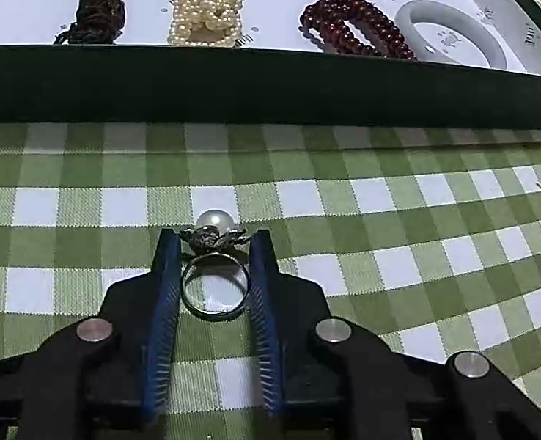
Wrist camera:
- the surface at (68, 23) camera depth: 17.3 centimeters
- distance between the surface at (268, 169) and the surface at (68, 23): 11.3 centimeters
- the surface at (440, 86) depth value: 16.3 centimeters
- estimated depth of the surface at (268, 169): 15.7 centimeters
